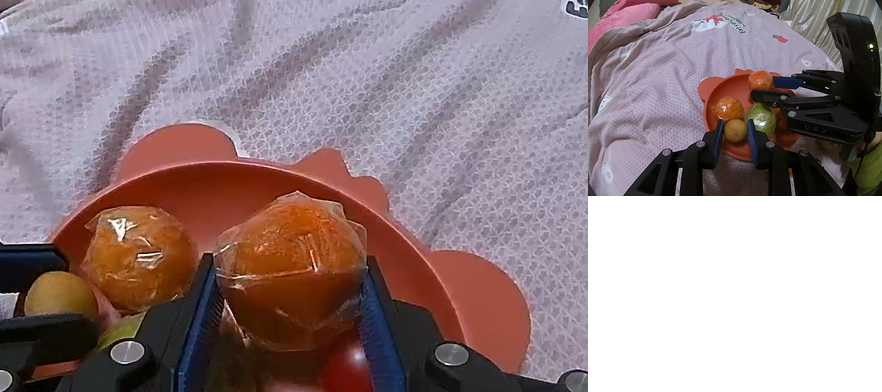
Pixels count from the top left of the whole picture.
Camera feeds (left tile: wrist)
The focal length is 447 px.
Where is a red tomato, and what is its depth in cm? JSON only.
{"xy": [348, 369], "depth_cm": 10.9}
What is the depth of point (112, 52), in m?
0.224
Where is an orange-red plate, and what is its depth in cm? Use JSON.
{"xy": [468, 298], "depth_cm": 12.0}
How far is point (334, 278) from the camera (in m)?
0.103
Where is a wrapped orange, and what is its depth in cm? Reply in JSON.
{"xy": [289, 273], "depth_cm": 10.2}
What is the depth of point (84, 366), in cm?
7.1
